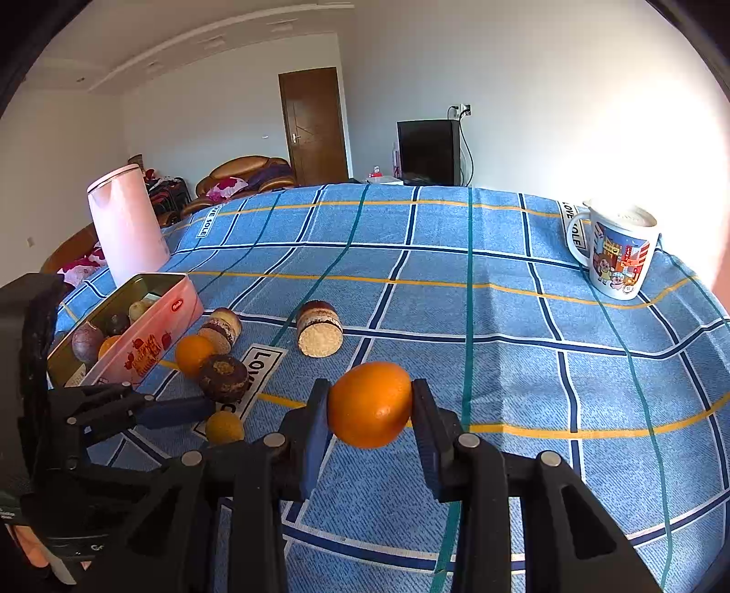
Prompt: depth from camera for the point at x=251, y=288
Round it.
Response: 30 centimeters

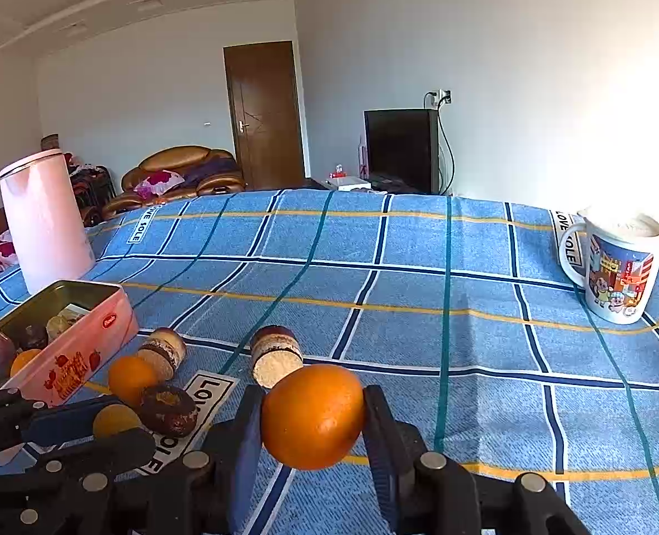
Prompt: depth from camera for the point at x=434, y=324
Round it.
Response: 27 centimeters

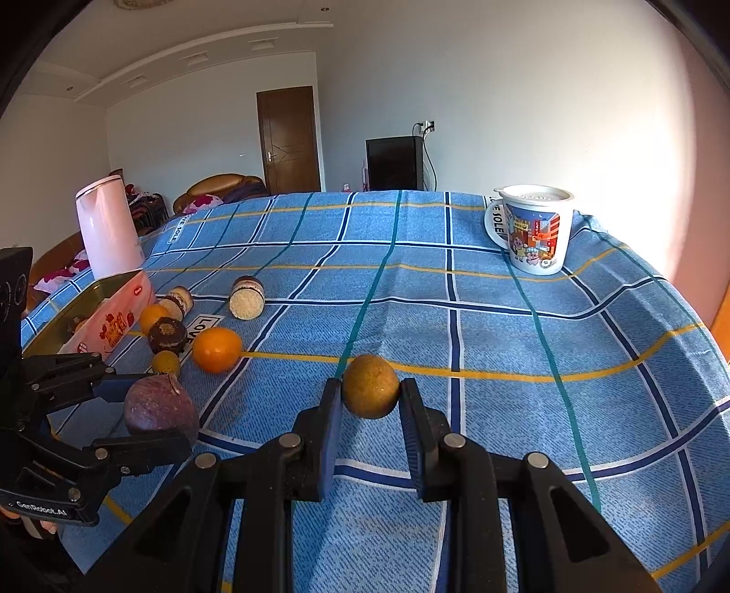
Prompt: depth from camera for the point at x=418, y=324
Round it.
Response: 22 centimeters

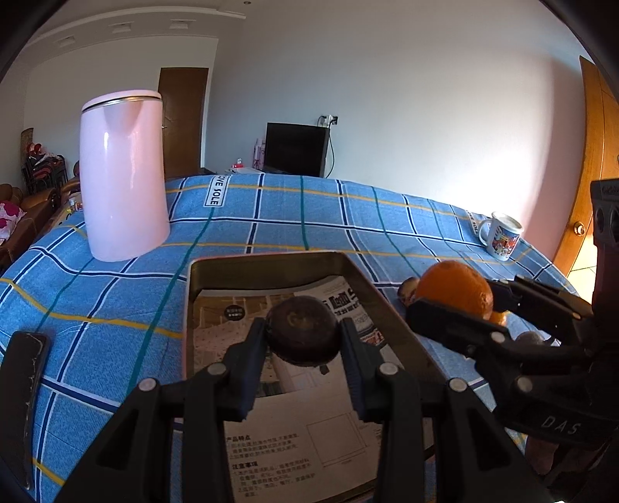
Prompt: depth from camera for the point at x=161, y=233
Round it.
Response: 29 centimeters

